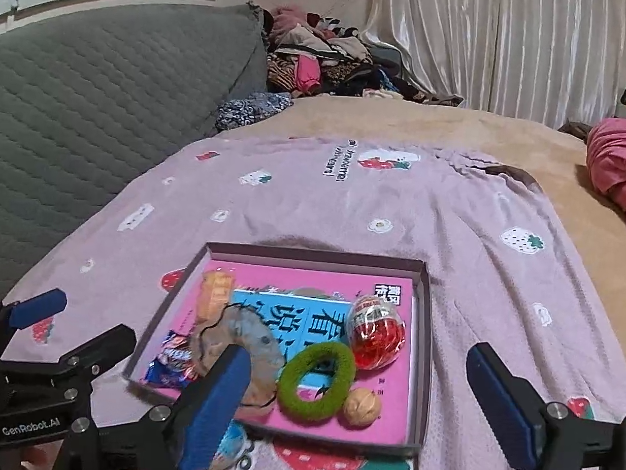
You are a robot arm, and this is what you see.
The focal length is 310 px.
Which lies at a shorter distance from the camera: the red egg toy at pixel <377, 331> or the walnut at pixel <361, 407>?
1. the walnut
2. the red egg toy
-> 1
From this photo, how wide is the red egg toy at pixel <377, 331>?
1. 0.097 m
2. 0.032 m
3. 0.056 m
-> 3
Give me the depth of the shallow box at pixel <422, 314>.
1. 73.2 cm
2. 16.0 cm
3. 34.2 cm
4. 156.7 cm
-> 3
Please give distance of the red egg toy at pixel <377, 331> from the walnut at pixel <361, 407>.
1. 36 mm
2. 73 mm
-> 2
